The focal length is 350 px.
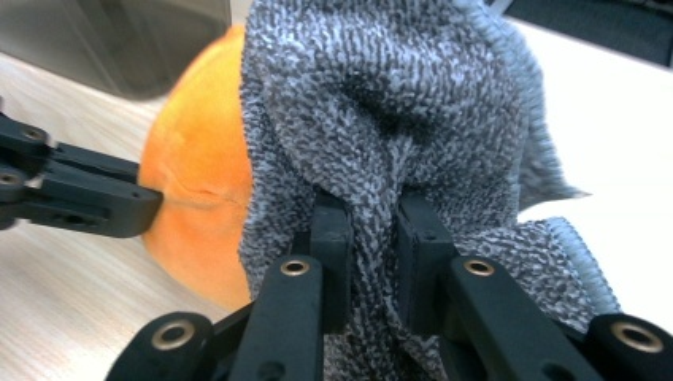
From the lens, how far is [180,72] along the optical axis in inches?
10.51

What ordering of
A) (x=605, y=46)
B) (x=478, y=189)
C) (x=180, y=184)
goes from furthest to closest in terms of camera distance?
(x=605, y=46)
(x=180, y=184)
(x=478, y=189)

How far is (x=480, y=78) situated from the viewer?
0.083 metres

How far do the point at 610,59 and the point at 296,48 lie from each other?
0.381 metres

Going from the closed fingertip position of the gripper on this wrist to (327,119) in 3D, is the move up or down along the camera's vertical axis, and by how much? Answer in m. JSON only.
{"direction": "up", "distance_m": 0.023}

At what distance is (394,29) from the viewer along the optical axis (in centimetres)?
8.5

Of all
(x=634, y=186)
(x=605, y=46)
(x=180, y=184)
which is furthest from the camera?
(x=605, y=46)

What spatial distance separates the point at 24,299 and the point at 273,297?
0.637 feet

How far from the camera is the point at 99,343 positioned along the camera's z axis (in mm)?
168

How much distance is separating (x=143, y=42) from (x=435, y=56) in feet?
0.704

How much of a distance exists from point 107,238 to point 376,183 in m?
0.184

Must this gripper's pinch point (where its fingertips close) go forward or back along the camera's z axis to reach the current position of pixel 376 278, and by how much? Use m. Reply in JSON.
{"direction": "back", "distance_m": 0.028}

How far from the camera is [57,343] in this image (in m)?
0.167

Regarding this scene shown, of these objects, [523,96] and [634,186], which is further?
[634,186]

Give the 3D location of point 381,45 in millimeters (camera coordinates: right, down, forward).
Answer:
(11, -34, 82)

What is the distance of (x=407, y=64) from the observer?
0.081m

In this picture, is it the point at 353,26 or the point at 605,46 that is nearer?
the point at 353,26

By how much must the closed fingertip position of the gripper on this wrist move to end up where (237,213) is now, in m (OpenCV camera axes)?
(-0.041, 0.001, 0.002)

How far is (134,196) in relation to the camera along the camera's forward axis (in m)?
0.133

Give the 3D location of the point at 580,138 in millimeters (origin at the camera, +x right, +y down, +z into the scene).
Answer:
(190, -40, 266)

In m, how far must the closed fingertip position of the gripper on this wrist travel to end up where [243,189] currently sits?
0.040

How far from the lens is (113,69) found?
0.233 metres

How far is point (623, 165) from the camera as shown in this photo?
0.832 ft

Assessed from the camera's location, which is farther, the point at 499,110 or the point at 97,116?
the point at 97,116

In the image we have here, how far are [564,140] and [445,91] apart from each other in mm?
237

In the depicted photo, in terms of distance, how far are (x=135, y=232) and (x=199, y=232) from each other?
0.030m

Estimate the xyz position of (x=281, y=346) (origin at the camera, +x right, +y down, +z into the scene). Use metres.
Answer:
(-0.008, 0.023, 0.050)
